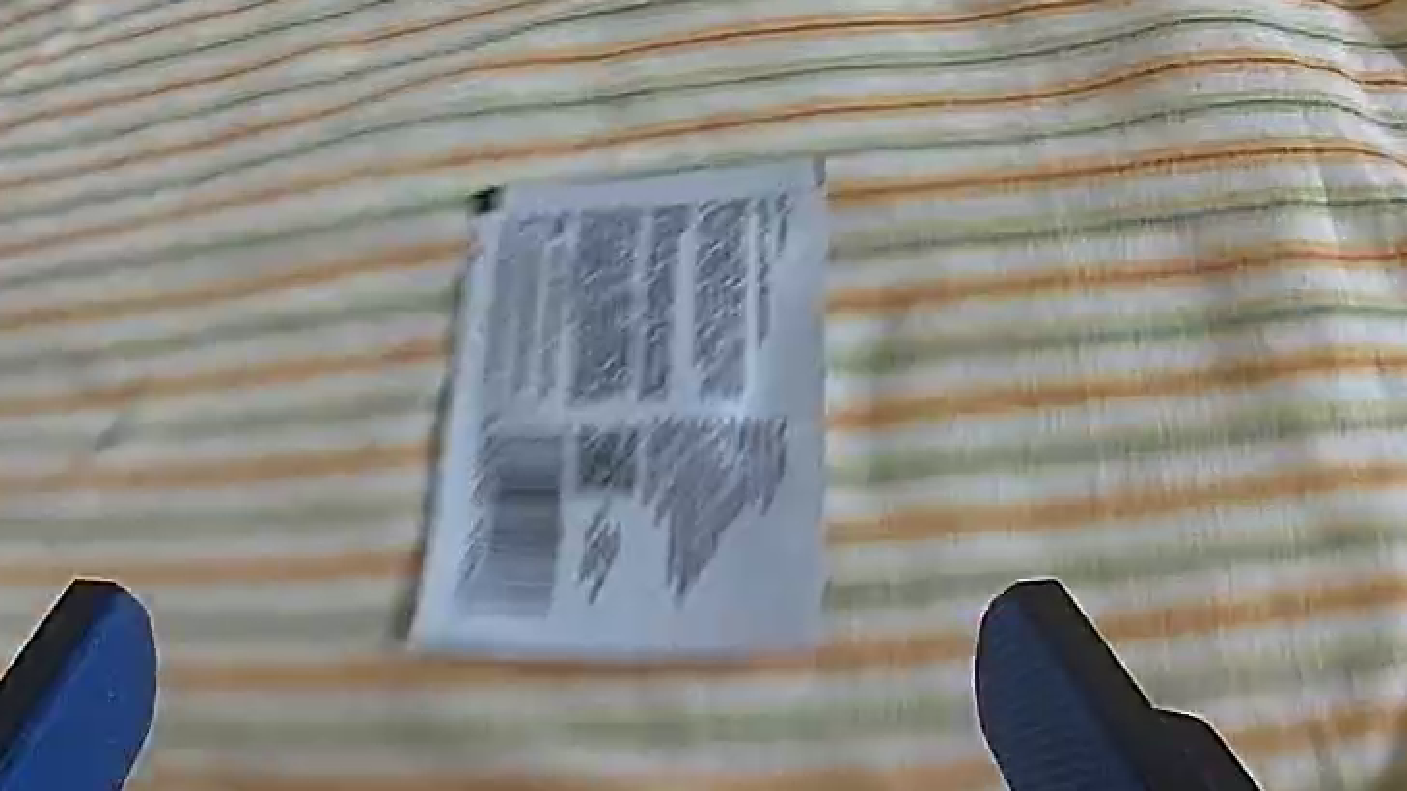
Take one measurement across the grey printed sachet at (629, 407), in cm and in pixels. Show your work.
Actual span ~ 5.8 cm
Opposite edges: (445, 406), (823, 410)
Apparent span = sqrt((823 - 445)**2 + (410 - 406)**2) = 378 px
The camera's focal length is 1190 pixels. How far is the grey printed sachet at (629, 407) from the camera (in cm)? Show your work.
Depth = focal length * actual span / apparent span = 1190 * 5.8 / 378 = 18.3 cm
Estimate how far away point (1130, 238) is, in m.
0.17
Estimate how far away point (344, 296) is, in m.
0.20
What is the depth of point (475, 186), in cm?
20.3
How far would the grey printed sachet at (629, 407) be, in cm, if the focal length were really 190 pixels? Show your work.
Depth = focal length * actual span / apparent span = 190 * 5.8 / 378 = 2.9 cm
